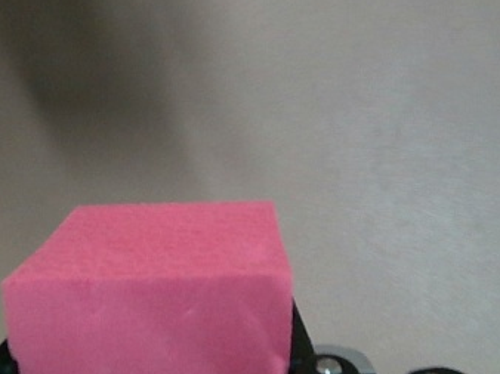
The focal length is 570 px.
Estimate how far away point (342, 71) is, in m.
0.298
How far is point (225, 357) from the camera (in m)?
0.113
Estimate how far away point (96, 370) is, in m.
0.113
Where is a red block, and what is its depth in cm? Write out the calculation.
Location: (150, 314)
Edge pixels: (8, 328), (290, 328)
Apparent span = 290 - 8 = 282 px
Real span ≈ 5.7 cm
Depth = focal length × real span / apparent span = 570 × 5.7 / 282 = 11.5 cm
